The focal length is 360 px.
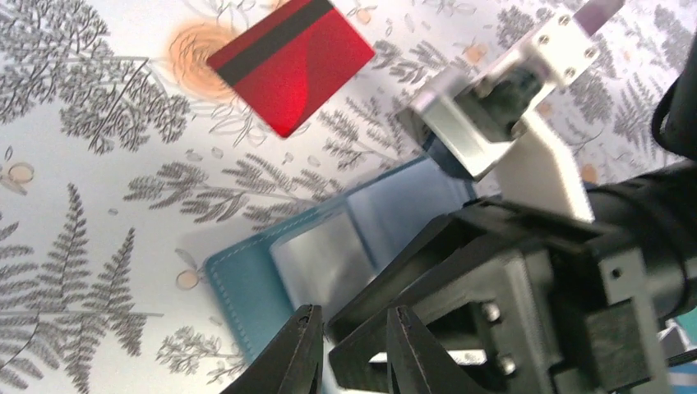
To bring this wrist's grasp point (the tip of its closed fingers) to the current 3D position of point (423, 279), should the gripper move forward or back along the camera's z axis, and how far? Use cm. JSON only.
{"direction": "forward", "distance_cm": 4.0}

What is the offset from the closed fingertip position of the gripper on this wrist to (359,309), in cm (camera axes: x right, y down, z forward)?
(0.2, 1.7, 6.5)

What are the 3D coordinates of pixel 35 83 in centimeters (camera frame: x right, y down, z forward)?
(-12.6, -4.5, 14.1)

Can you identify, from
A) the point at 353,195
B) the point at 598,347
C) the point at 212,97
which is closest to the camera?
the point at 598,347

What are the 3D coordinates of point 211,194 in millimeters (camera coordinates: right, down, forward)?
(-63, 0, 161)

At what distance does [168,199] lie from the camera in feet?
0.50

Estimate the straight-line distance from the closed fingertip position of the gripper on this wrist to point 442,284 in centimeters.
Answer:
4.3

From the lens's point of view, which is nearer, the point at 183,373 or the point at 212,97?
the point at 183,373

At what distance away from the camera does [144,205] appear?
5.87 inches

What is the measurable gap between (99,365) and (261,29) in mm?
169

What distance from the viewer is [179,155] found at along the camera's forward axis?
159 mm

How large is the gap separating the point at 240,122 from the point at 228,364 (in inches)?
4.33

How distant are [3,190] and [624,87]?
1.493 feet

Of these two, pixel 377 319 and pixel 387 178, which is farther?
pixel 387 178

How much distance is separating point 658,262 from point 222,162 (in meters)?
0.18

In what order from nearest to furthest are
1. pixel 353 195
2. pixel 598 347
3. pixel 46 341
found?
pixel 598 347
pixel 46 341
pixel 353 195

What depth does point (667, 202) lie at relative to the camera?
13.3 centimetres

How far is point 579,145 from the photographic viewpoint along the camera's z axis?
288mm

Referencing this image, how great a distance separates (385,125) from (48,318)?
17.7 cm

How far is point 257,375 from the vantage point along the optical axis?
5.8 centimetres

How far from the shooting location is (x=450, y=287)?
122 millimetres

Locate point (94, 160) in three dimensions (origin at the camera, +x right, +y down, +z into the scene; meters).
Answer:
(-0.105, -0.015, 0.145)

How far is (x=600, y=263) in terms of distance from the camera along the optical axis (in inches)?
3.90

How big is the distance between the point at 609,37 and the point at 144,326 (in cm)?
44.4

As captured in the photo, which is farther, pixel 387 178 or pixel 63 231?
pixel 387 178

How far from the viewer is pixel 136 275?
0.470ft

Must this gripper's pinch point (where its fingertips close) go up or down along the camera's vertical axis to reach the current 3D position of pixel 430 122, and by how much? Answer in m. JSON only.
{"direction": "up", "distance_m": 0.061}
